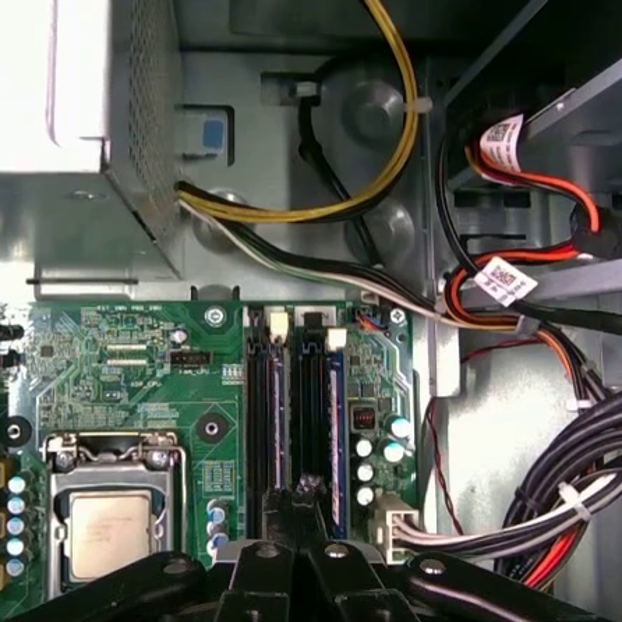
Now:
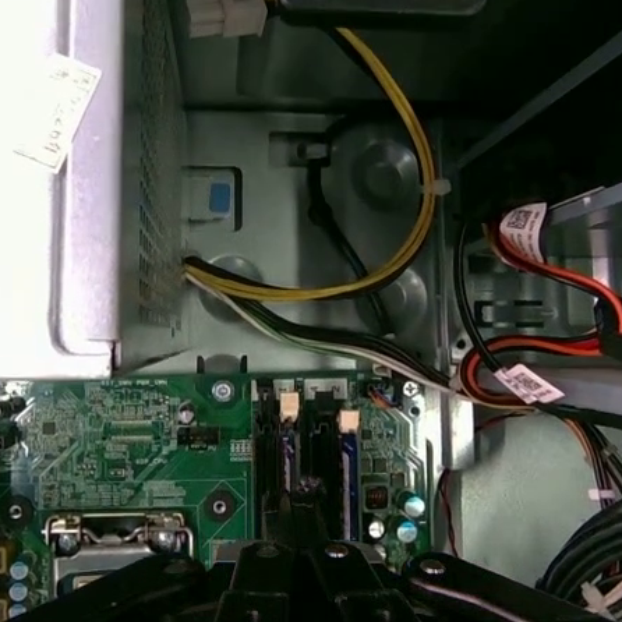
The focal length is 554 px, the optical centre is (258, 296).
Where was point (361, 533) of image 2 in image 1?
[348, 448]
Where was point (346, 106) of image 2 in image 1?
[336, 46]
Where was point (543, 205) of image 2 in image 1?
[520, 117]
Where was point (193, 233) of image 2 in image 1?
[186, 167]
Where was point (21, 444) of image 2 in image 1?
[20, 366]
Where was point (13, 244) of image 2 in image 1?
[12, 51]
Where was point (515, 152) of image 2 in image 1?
[496, 77]
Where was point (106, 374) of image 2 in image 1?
[96, 167]
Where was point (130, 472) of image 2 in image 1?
[125, 394]
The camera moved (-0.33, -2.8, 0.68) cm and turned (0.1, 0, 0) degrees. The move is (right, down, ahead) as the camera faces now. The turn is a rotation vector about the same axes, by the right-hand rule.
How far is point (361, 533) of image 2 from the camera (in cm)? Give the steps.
Same point in image 1: (348, 448)
Lens distortion: small
With the camera's turn undone = (348, 448) rotated by (-0.1, 0, 0) degrees = (348, 449)
Parallax in y = 449 − 533 = -84 px
Pixels from centre = 449 − 296 = 153 px
Depth = (focal length × move down − pixels from centre × move ahead) ÷ parallax = (554 × (-2.8) − 153 × 0.68) ÷ (-84) = (-1551.2 − 104.04) ÷ (-84) = -1655.24 ÷ (-84) = 19.7 cm
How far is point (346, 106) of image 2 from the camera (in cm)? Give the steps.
Same point in image 1: (336, 46)
Lens distortion: small
With the camera's turn undone = (336, 46) rotated by (-0.1, 0, 0) degrees = (336, 47)
Parallax in y = 47 − 106 = -59 px
Pixels from centre = 47 − 296 = -249 px
Depth = (focal length × move down − pixels from centre × move ahead) ÷ parallax = (554 × (-2.8) − (-249) × 0.68) ÷ (-59) = (-1551.2 − (-169.32)) ÷ (-59) = -1381.88 ÷ (-59) = 23.4 cm
